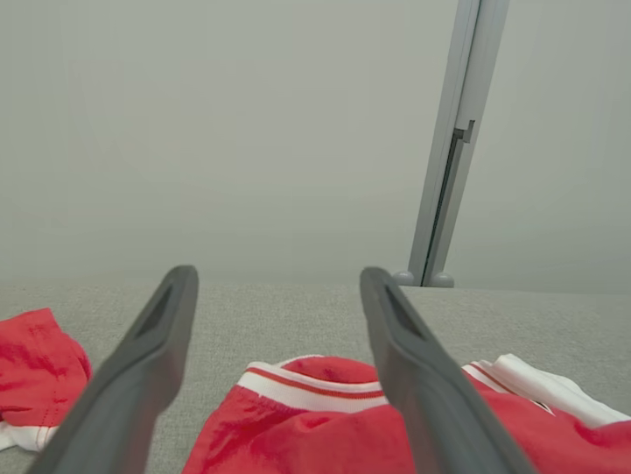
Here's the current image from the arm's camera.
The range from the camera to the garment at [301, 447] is 21.3 centimeters.
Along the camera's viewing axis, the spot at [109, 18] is 57.5 centimeters out.
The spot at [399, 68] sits 63.0 centimeters from the camera.
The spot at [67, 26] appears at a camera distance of 57.4 centimeters.
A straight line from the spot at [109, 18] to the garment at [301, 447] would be 61.0 centimeters long.
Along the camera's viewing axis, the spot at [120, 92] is 61.3 centimeters out.
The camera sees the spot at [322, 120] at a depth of 65.1 centimeters.
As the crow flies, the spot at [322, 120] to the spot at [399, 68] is 13.1 centimeters.
